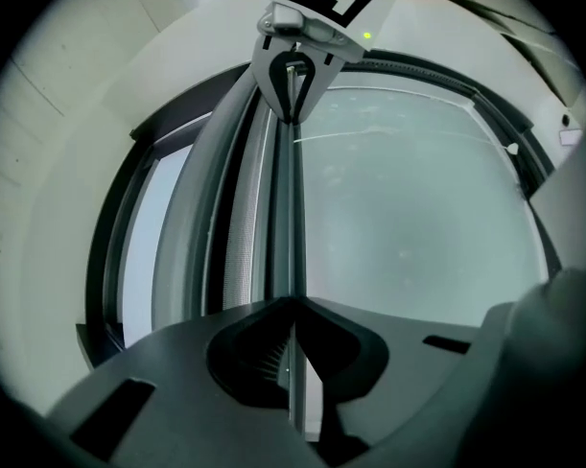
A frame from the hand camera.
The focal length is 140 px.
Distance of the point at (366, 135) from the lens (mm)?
About 232 mm from the camera.
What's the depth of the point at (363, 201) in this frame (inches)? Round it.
I'd say 8 in.
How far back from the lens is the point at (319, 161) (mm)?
The camera is 232 mm from the point at (319, 161).
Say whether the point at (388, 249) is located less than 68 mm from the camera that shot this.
no
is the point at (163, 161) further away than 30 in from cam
no
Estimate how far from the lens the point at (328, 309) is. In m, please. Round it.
About 0.08 m from the camera.
